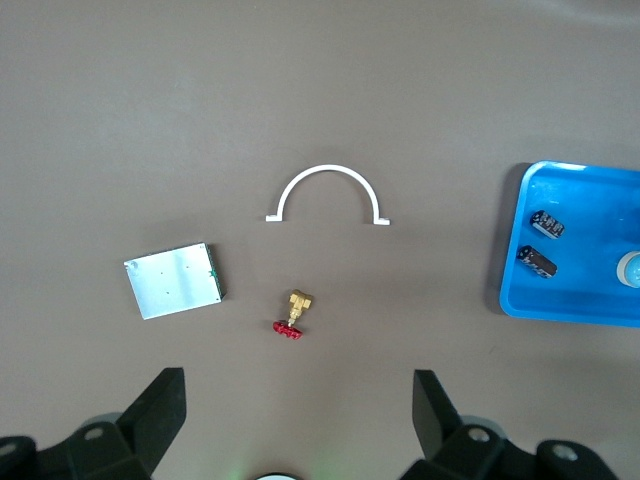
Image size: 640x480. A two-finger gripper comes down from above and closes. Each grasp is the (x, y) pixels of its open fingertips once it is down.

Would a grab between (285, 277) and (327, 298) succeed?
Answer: No

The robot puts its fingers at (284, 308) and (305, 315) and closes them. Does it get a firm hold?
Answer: Yes

